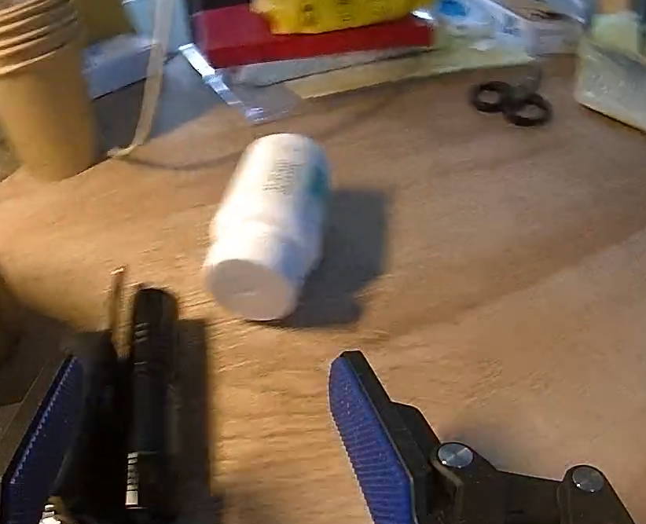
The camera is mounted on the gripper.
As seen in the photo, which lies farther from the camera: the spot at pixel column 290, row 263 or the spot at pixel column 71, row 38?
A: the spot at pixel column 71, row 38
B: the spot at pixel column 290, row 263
A
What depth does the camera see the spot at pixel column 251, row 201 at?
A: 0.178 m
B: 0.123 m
A
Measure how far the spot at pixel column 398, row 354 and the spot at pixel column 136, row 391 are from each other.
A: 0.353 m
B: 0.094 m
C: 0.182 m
B
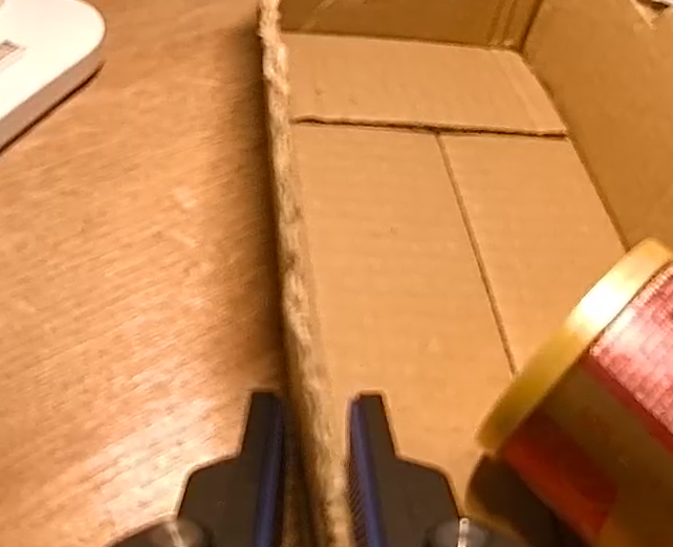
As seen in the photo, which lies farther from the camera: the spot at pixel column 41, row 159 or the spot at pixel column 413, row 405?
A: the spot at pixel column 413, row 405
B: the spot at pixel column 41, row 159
B
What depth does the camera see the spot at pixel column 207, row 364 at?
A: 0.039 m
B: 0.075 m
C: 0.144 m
C
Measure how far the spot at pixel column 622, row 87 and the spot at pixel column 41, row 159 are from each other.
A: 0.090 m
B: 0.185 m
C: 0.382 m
B
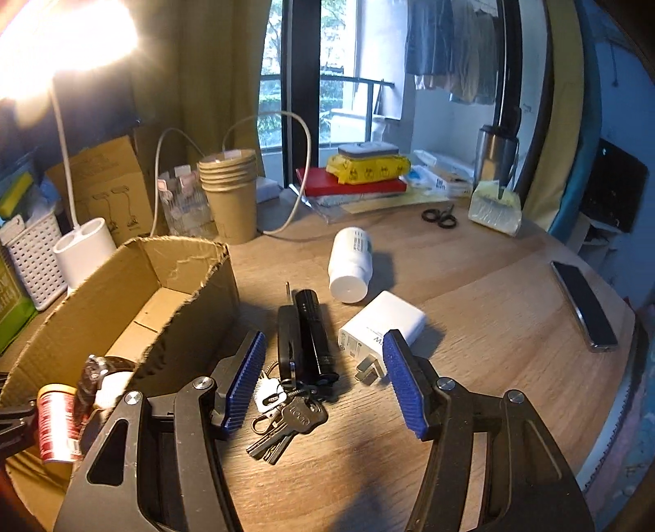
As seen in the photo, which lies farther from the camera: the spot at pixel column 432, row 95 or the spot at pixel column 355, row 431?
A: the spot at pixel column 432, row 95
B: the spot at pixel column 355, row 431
A
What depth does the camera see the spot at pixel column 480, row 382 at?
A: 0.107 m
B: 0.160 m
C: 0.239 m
B
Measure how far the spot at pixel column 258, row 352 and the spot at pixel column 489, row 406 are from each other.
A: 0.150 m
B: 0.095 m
B
